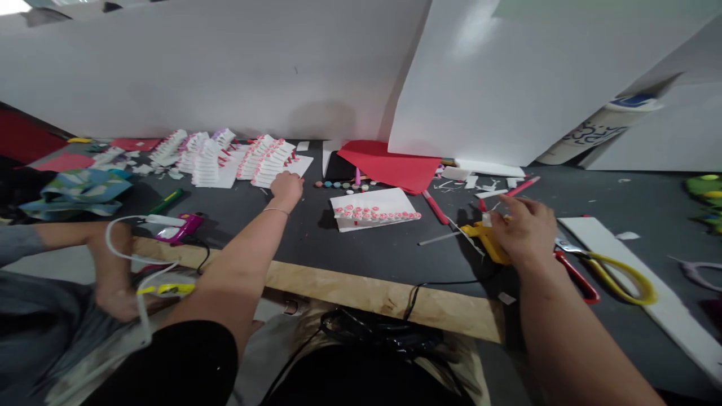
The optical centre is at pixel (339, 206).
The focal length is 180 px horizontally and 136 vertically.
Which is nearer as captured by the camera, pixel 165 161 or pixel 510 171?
pixel 510 171

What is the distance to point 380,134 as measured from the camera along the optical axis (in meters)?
0.586

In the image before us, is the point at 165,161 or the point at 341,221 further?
the point at 165,161

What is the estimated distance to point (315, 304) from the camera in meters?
0.482

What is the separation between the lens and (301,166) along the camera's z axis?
55.6cm

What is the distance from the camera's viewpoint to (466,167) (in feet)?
1.557

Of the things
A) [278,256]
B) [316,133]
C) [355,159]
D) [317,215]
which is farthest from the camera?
[316,133]

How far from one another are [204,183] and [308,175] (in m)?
0.340

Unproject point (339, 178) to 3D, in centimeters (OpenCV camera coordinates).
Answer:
(0.1, -10.5, 50.6)

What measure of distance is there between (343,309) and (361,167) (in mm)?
467

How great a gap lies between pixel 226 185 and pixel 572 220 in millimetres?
868

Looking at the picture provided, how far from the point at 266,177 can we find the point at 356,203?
302 millimetres

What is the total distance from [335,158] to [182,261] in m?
0.540

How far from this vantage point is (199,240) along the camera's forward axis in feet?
1.383

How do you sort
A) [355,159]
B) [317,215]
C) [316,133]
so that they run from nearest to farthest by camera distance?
[317,215]
[355,159]
[316,133]

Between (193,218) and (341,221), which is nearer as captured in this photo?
(341,221)

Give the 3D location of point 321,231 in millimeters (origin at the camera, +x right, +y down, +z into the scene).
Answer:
(-40, 79, 417)

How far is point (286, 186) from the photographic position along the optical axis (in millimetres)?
440

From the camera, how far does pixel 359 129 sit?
0.571m

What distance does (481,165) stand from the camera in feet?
1.532

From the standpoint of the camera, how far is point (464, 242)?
1.199ft

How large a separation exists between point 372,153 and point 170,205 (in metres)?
0.644

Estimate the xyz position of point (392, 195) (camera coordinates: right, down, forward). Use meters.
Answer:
(0.133, -0.036, 0.435)
